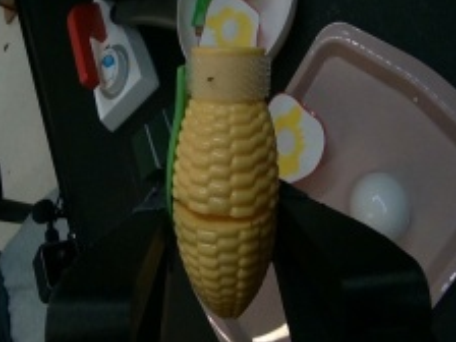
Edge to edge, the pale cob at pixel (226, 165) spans 0.032 meters.
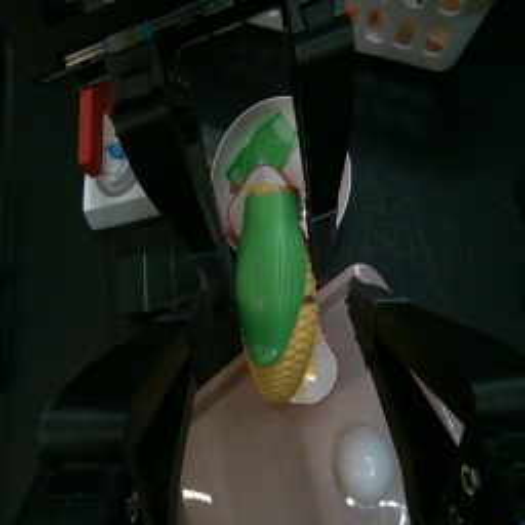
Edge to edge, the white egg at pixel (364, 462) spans 0.036 meters.
